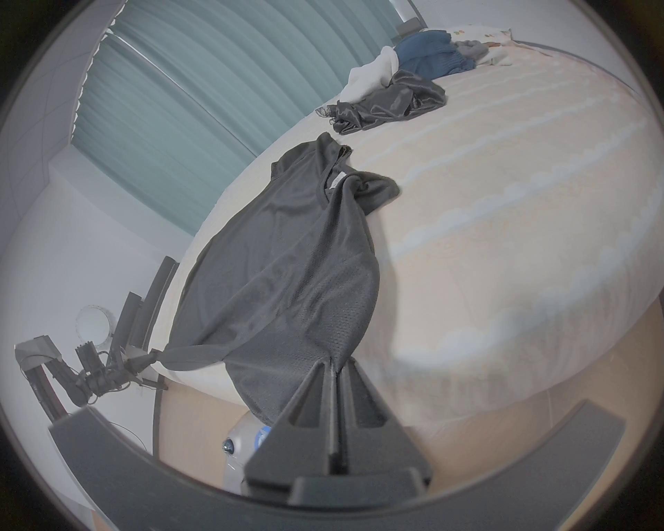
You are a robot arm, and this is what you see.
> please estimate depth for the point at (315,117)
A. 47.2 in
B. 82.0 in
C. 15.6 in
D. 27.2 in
D
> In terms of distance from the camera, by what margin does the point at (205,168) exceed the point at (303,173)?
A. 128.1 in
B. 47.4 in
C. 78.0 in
B
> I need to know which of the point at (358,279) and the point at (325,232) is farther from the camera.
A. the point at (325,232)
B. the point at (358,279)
A
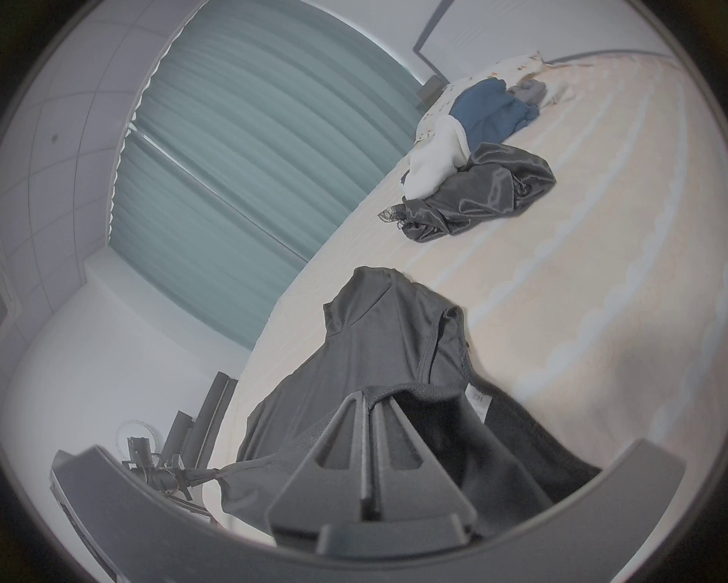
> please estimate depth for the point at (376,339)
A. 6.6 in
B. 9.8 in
B
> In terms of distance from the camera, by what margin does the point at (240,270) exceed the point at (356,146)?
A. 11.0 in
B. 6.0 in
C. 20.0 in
C
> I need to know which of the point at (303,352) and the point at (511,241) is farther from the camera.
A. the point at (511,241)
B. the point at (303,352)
B
